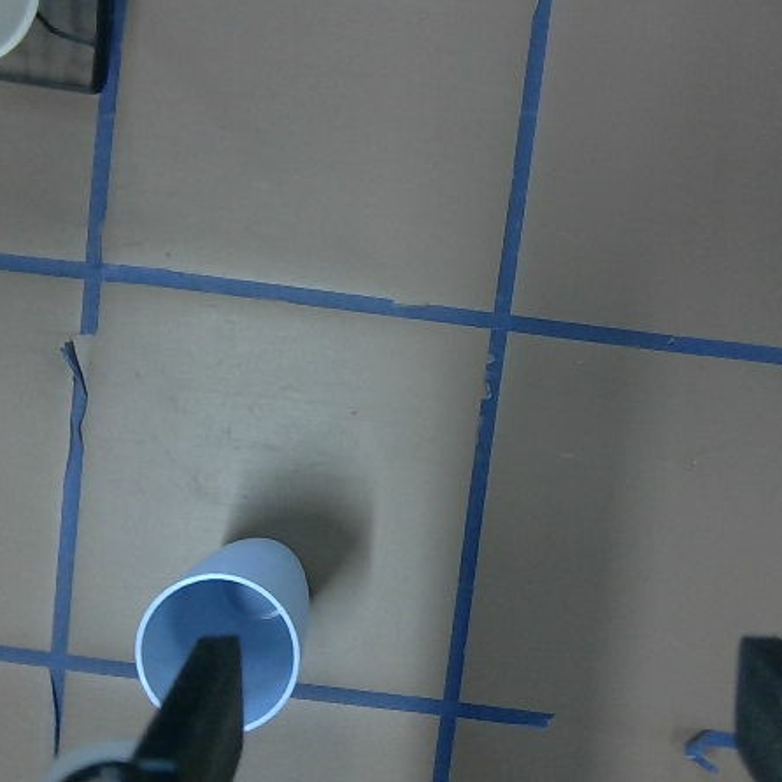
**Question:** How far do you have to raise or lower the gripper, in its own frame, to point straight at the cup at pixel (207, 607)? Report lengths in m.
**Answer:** Go 0.114 metres down.

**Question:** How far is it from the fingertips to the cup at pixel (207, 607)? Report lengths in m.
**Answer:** About 0.340 metres from the cup at pixel (207, 607).

